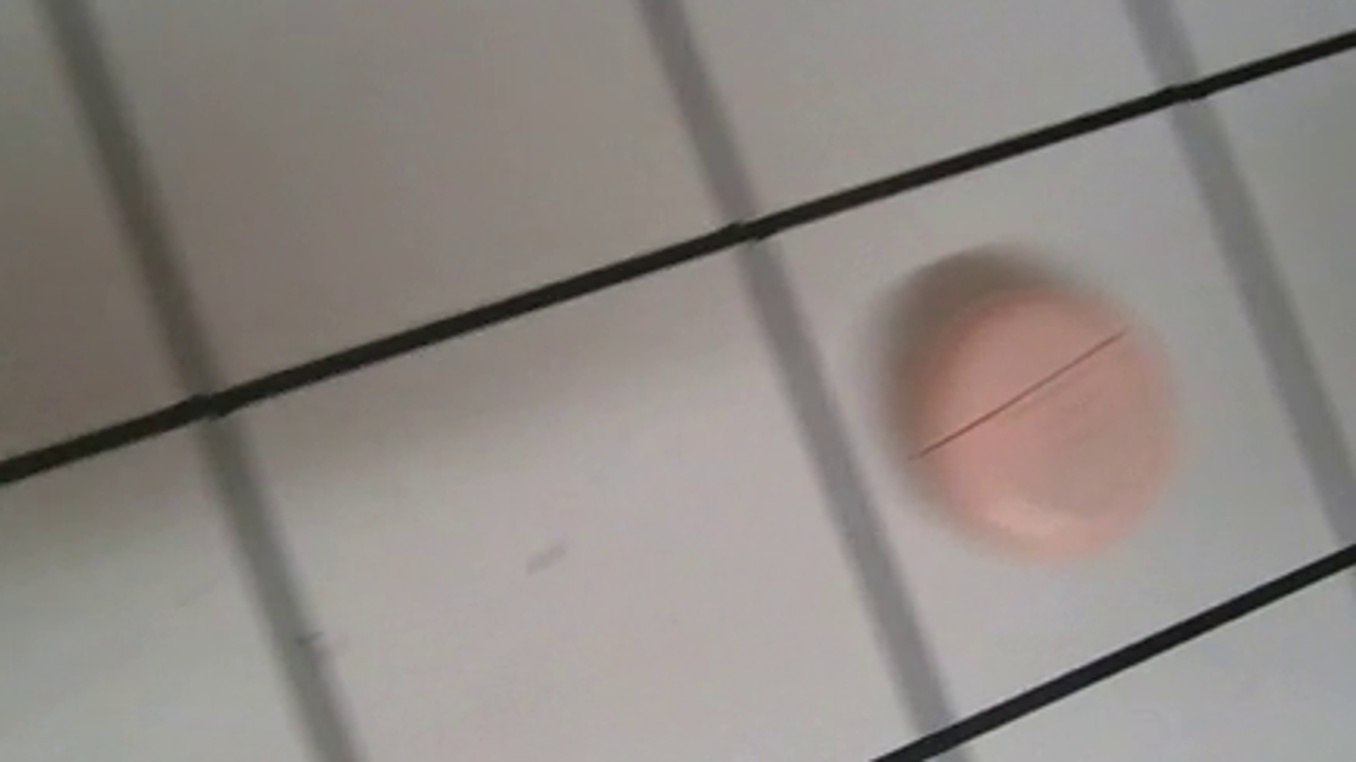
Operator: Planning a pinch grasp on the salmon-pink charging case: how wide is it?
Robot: I'd say 49 mm.
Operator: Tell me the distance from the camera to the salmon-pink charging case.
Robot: The camera is 214 mm from the salmon-pink charging case.
